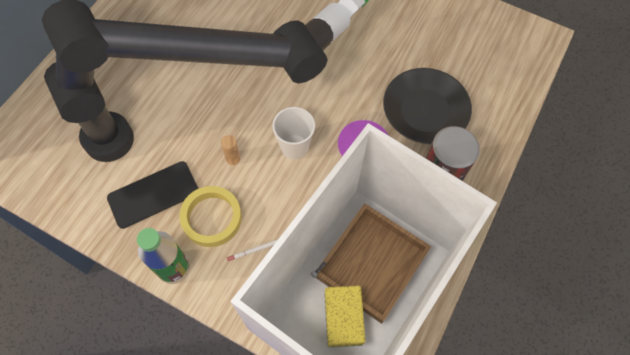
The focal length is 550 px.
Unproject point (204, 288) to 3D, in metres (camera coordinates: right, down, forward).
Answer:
(-0.177, 0.178, 0.882)

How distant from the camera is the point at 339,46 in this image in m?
1.078

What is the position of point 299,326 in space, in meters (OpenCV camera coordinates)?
(-0.025, 0.232, 0.858)

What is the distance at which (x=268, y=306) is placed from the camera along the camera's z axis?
0.847 meters

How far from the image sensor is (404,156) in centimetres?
75.1

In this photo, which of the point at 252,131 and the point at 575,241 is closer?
the point at 252,131

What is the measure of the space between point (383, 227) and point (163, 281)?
369 millimetres

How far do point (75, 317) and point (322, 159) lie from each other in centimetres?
99.0

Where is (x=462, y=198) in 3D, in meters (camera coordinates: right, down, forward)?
(0.200, 0.029, 0.745)

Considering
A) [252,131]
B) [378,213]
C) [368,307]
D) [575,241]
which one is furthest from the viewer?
[575,241]

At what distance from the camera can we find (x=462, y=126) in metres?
0.986

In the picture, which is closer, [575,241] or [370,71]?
[370,71]

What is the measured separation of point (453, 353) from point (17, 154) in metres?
1.189

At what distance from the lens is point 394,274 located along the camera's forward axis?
890 mm

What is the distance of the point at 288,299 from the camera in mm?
874

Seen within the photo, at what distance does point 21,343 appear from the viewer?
151.9cm

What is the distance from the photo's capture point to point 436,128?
3.288ft

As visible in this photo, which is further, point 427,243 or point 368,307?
point 427,243

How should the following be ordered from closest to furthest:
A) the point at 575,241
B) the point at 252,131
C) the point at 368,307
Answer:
1. the point at 368,307
2. the point at 252,131
3. the point at 575,241

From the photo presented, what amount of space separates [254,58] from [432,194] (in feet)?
1.085

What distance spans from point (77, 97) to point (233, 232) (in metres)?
0.311

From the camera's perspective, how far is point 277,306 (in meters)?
0.869

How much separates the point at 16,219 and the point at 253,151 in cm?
59.8
